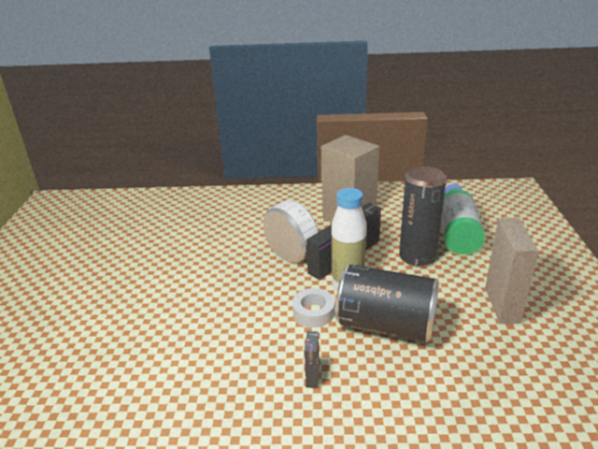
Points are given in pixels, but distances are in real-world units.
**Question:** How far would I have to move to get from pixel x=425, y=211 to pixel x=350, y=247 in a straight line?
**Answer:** Approx. 11.4 centimeters.

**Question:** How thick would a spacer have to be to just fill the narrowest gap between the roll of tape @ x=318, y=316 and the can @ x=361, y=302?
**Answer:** Approx. 1.0 centimeters.

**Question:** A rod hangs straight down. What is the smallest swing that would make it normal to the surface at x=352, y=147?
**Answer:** Approx. 0°.

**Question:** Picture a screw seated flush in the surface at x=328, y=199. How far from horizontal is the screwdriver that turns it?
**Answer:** Approx. 0°.

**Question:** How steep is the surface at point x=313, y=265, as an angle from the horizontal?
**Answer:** Approx. 90°.

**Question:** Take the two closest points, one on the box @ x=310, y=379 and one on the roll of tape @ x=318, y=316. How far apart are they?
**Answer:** Approx. 6.3 centimeters.

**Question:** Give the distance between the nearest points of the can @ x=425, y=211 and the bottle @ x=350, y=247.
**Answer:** Approx. 6.9 centimeters.

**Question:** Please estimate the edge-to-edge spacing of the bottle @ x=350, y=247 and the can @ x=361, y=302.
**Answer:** Approx. 1.0 centimeters.

